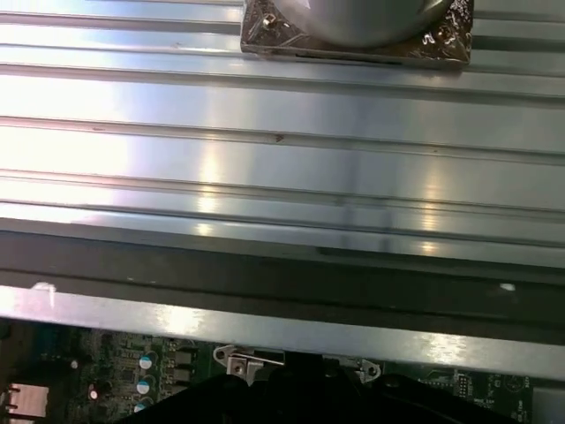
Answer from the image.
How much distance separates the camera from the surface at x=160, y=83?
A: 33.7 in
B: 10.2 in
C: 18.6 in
B: 10.2 in
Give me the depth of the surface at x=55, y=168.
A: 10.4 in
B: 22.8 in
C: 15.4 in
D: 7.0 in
A: 10.4 in
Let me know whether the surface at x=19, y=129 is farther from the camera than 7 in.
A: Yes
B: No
A: Yes
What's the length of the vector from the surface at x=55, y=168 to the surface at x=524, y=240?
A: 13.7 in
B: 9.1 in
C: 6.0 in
A: 13.7 in
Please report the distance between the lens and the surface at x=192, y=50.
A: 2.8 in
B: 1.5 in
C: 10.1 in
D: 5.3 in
C: 10.1 in
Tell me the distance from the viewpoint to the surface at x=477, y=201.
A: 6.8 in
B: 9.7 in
B: 9.7 in
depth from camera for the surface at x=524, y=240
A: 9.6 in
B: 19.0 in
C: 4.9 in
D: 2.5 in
A: 9.6 in
